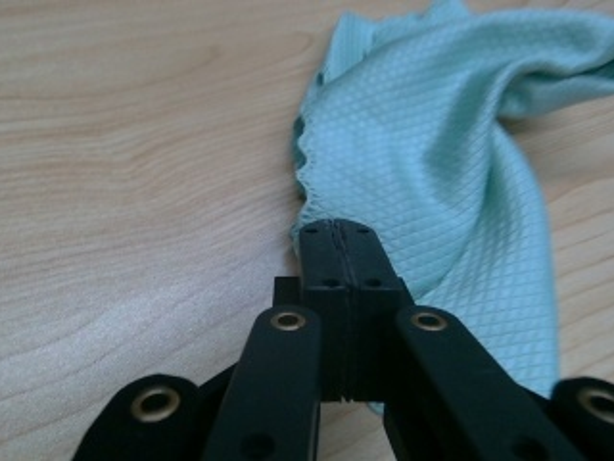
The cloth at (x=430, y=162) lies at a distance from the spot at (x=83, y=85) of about 0.13 meters.
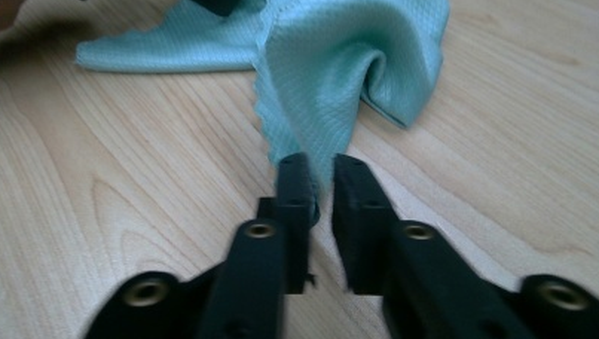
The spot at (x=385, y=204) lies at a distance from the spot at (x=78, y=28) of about 0.21 meters.
